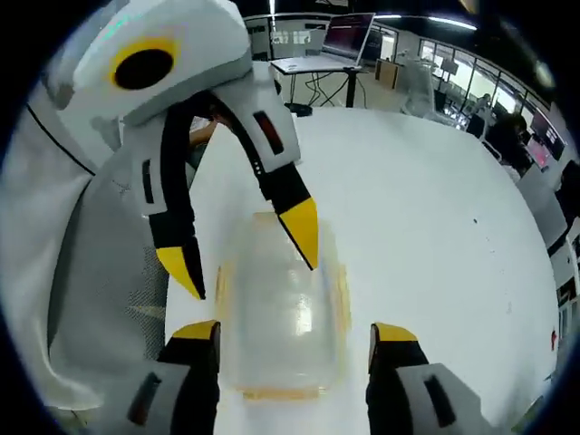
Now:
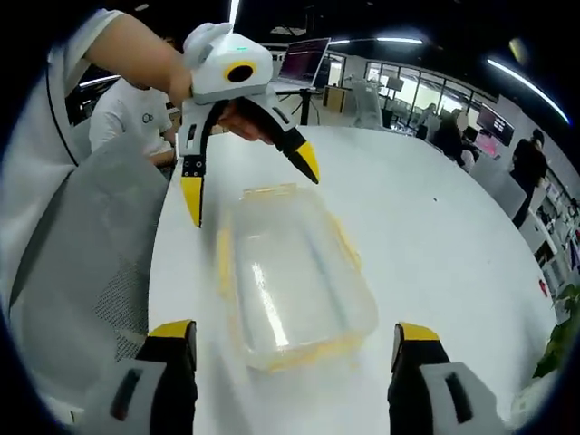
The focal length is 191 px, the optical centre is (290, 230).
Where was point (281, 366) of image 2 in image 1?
[266, 377]
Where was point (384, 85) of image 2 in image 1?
[439, 66]
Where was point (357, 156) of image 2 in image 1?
[401, 152]
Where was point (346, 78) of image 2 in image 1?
[399, 53]
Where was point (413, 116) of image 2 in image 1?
[467, 103]
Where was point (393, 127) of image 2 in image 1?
[447, 111]
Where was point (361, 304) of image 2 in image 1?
[355, 339]
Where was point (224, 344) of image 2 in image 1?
[224, 349]
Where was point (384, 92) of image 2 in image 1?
[439, 74]
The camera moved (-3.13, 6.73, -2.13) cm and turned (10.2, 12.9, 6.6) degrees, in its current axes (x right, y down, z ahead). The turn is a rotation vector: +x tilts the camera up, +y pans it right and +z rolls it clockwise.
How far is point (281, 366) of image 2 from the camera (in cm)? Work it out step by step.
In image 1: (266, 377)
Lens distortion: too large to triangulate
Depth ≈ 15.1 cm
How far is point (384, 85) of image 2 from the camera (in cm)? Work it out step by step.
In image 1: (439, 66)
Lens distortion: too large to triangulate
Depth ≈ 333.5 cm
